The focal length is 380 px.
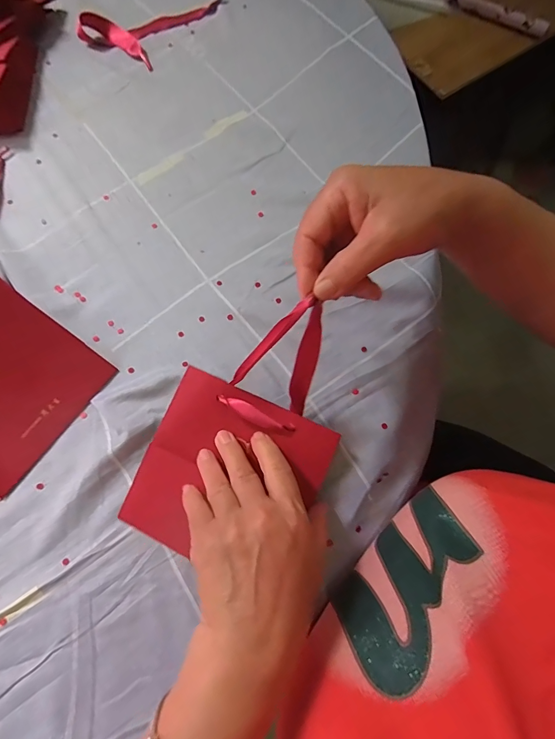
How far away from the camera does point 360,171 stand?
236 millimetres

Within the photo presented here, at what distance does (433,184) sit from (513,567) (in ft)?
0.740

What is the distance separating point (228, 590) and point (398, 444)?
188 mm

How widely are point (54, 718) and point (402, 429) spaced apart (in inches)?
13.30

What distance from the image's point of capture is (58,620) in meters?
0.289

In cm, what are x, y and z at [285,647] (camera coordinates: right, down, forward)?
(0.4, 15.6, 21.4)

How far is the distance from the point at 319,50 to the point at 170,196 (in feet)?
0.891

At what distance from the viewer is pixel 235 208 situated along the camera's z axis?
408mm

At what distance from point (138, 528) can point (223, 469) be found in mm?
90

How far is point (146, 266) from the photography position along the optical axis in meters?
0.391

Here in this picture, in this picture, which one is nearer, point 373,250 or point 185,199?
point 373,250

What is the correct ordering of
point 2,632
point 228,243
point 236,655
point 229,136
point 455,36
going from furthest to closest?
point 455,36
point 229,136
point 228,243
point 2,632
point 236,655

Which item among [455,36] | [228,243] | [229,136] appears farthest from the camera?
[455,36]

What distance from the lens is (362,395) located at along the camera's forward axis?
34.1 centimetres

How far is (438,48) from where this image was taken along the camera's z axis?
1.046 meters

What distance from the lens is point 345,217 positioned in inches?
9.46

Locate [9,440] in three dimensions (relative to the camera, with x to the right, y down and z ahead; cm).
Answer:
(-22.2, 5.9, 31.8)

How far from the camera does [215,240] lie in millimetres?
397

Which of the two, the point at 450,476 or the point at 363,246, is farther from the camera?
the point at 450,476

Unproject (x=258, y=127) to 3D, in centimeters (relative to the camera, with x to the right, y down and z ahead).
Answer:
(-2.1, -27.8, 44.2)

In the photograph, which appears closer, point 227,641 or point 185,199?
point 227,641

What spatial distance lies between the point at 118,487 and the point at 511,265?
355mm

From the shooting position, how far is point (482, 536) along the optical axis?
0.788 ft
